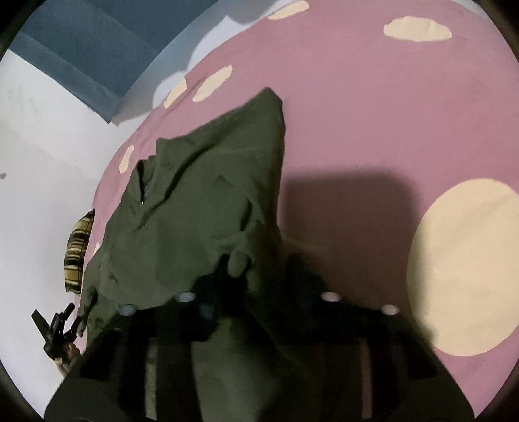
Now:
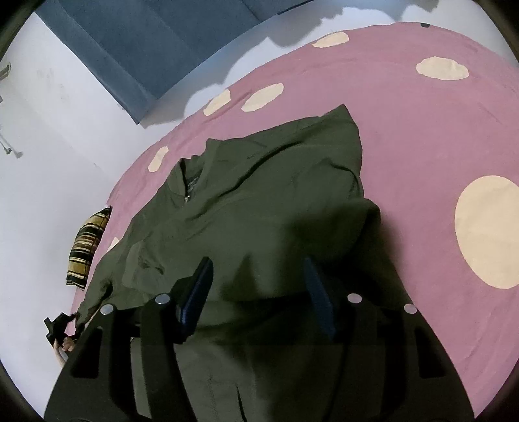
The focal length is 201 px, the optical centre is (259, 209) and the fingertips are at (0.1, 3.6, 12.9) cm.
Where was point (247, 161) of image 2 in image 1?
[177, 167]
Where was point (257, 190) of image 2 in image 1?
[180, 201]
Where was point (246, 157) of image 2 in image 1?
[182, 161]
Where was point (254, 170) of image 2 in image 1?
[179, 179]
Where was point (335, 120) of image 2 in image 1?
[251, 111]
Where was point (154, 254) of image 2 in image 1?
[115, 265]
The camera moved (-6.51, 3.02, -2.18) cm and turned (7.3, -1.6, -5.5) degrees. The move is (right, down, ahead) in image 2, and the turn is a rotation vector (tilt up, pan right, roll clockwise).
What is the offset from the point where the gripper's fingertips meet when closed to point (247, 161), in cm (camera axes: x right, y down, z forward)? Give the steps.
Same point in image 1: (177, 167)
Lens distortion: too large to triangulate
Depth ≈ 22.8 cm
Right of the camera ≈ -1.4 cm
Down from the camera ≈ -5.6 cm
Offset = (right, down, depth) - fingertips = (-1.4, -5.6, 22.8) - (0.1, 3.6, 12.9) = (-1.5, -9.2, 9.9) cm
Between the fingers? no
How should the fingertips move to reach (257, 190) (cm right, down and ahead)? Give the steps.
Same point in image 1: (180, 201)
Lens distortion: small
Corrected for the turn = (180, 201) rotated by (-7.3, 1.6, 5.5) degrees = (186, 219)
Parallax in x = 186 - 257 = -71 px
Pixels from centre = 186 - 259 = -73 px
Depth = (focal length * move right - pixels from centre * move ahead) / parallax = (201 * (-6.51) - (-73) * (-2.18)) / (-71) = (-1308.51 - 159.14) / (-71) = -1467.65 / (-71) = 20.7 cm
Right of the camera = (x - centre x) * depth / focal length = (257 - 259) * 20.7 / 201 = -0.2 cm
Down from the camera = (y - centre y) * depth / focal length = (190 - 209) * 20.7 / 201 = -2.0 cm
Offset = (right, down, depth) - fingertips = (-0.2, -2.0, 20.7) - (0.1, 3.6, 12.9) = (-0.3, -5.6, 7.8) cm
Between the fingers? no
